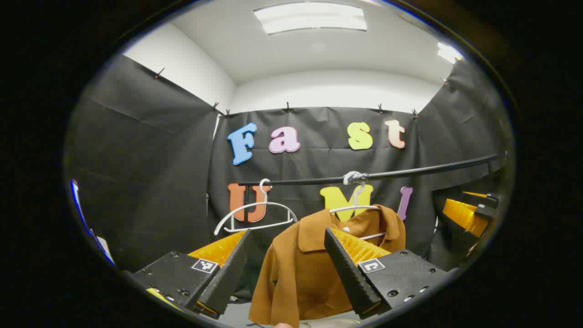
Question: Depth ordering question: the surface at 222,132 in front of the black round rail at pixel 410,172 relative to the camera? (Y/N)
Answer: N

Question: Can you tell how far the surface at 297,243 is from the camera?
Answer: ~245 millimetres

Question: In three-dimensional space, how far apart are the black round rail at pixel 410,172 and the surface at 206,219?
Answer: ~1142 millimetres

